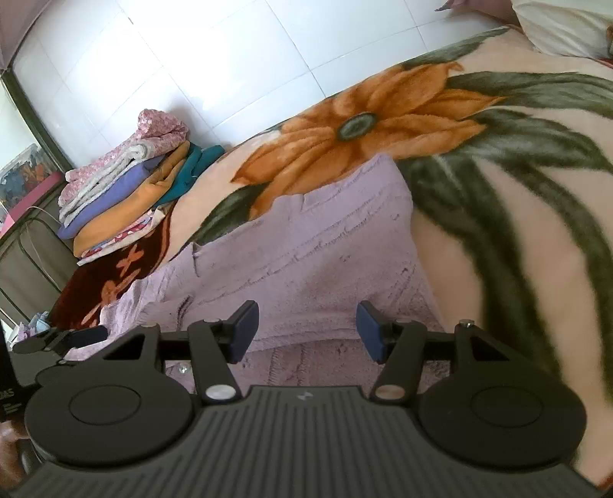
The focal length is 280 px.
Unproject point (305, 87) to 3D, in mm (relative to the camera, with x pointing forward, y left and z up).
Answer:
(701, 3, 418)

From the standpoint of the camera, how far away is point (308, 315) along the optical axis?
19.2 cm

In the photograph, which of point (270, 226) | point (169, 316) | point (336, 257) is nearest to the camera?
point (336, 257)

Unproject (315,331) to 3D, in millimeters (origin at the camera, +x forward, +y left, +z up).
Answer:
(179, -5, -58)

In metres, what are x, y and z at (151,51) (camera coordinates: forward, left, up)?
(0.587, 0.436, 0.536)

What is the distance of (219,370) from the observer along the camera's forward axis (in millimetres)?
66

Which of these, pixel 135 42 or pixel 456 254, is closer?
pixel 456 254

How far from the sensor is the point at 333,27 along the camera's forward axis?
589 millimetres

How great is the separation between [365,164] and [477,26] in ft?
2.461

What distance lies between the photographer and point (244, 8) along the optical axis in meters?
0.543

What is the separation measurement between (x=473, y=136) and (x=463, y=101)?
0.157 m

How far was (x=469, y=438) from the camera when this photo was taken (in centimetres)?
3.8

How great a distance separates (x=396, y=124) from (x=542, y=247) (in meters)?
0.331

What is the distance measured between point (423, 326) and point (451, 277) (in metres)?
0.085

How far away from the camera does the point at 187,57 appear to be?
617mm

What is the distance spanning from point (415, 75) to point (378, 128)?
0.561 feet

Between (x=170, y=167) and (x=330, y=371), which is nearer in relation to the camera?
(x=330, y=371)

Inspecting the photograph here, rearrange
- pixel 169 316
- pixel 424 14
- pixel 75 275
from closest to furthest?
pixel 169 316, pixel 424 14, pixel 75 275

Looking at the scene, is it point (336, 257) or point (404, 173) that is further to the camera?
point (404, 173)

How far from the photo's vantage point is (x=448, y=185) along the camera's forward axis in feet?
0.716

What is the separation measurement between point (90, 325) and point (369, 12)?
3.202 ft

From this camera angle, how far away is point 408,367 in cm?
6.6

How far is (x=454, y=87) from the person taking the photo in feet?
1.280
